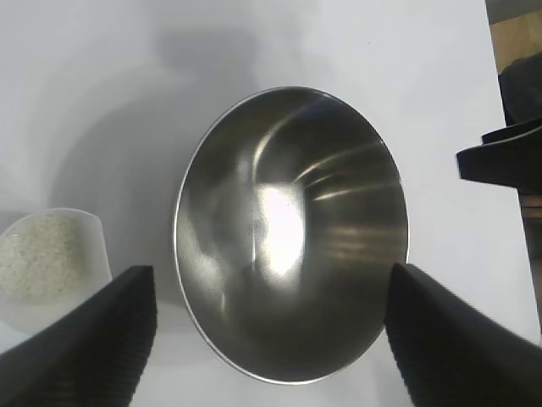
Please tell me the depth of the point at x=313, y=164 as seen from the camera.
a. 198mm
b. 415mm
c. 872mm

b. 415mm

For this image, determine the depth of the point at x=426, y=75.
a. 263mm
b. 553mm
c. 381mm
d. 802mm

b. 553mm

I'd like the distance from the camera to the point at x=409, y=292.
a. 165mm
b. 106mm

b. 106mm

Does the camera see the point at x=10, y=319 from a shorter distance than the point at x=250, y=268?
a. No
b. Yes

b. Yes

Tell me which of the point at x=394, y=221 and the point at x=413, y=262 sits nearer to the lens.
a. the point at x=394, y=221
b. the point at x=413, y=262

a. the point at x=394, y=221

